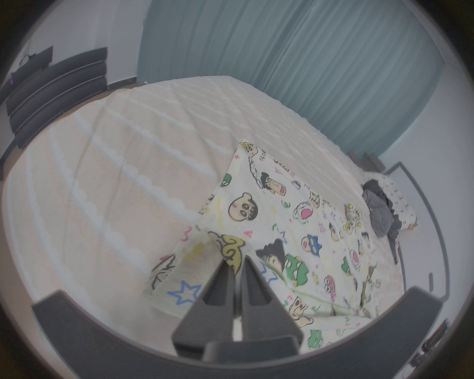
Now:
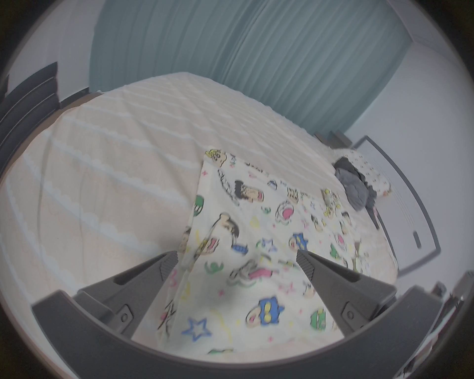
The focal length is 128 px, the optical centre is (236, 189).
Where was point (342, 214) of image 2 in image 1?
[362, 233]
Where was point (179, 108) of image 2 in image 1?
[221, 105]
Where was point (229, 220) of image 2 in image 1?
[250, 200]
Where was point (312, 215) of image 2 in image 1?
[331, 224]
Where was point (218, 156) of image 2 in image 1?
[250, 149]
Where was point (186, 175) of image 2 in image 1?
[219, 157]
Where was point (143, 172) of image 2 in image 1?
[184, 147]
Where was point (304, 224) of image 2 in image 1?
[321, 228]
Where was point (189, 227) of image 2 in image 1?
[213, 195]
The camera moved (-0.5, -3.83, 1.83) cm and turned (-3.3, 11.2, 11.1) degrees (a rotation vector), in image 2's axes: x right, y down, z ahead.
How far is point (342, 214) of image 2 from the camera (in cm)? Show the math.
In image 1: (362, 233)
Lens distortion: too large to triangulate
Estimated depth ≈ 36.2 cm
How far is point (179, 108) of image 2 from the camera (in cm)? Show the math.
In image 1: (221, 105)
Lens distortion: too large to triangulate
Estimated depth ≈ 33.4 cm
